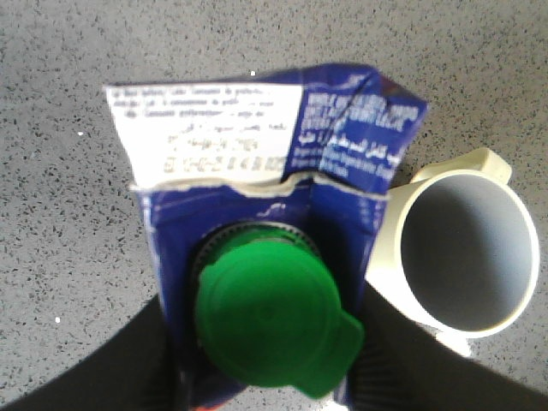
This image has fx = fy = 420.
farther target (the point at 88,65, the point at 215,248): the point at 88,65
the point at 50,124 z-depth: 10.6 in
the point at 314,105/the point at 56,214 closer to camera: the point at 314,105
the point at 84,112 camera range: 10.8 in
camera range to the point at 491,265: 9.5 in
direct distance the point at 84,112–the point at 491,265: 10.5 in
